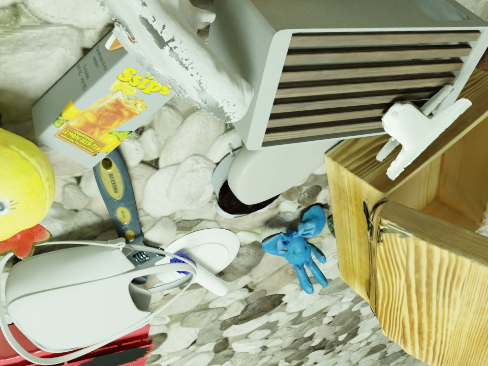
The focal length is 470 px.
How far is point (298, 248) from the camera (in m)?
0.71
